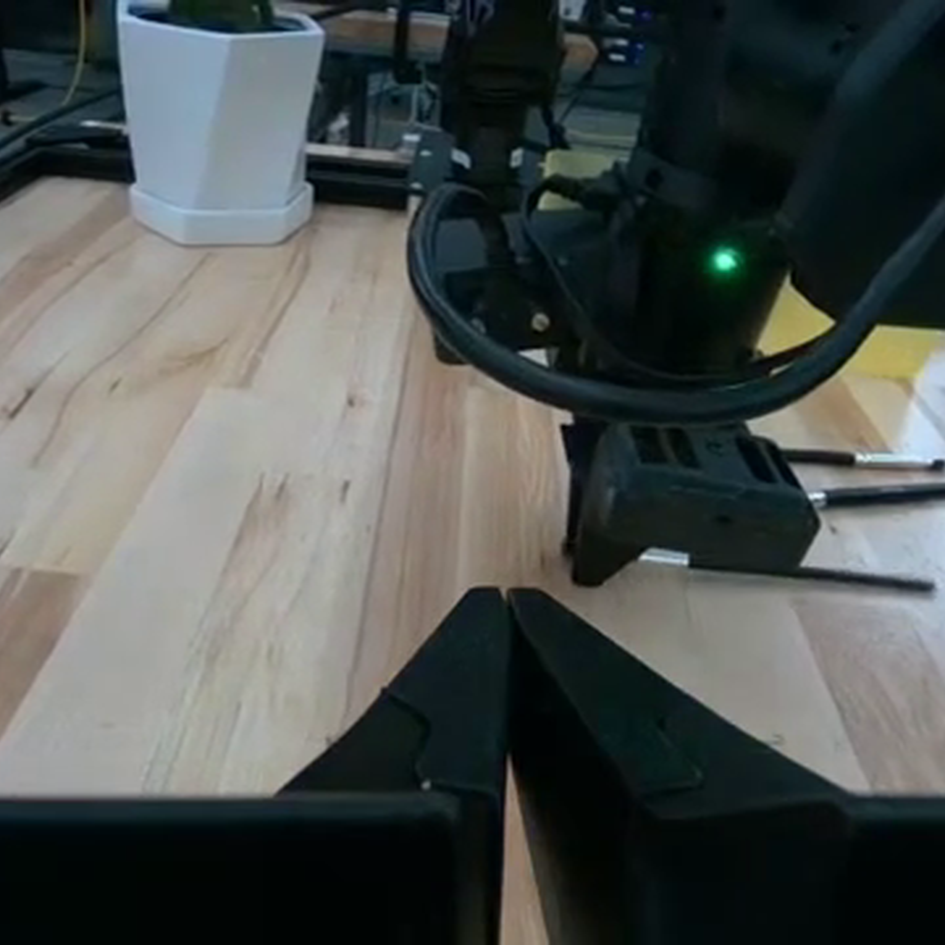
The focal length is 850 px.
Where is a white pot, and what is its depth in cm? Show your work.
Pixel: (216, 87)
Opposite edges: (130, 121), (303, 132)
Span in pixels = sqrt((303 - 130)**2 + (132 - 121)**2) = 173 px
Actual span ~ 11.5 cm
Distance from the camera = focal length * actual span / span in pixels = 850 * 11.5 / 173 = 56.5 cm
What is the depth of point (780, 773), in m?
0.06
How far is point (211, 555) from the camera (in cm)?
32.6
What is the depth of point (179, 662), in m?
0.28
